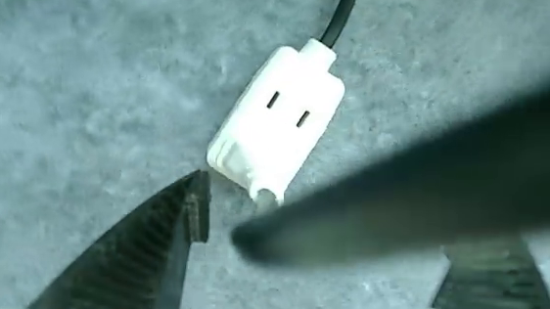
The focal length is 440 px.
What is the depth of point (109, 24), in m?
0.164
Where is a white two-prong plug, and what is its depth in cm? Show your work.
Position in the image: (279, 118)
Edges: (239, 184), (326, 48)
Size in the image = √((326 − 239)² + (184 − 48)²) = 161 px
Physical size ≈ 5.8 cm
Depth = focal length × physical size / size in the image = 440 × 5.8 / 161 = 15.9 cm
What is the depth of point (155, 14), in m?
0.165
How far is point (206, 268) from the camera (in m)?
0.178
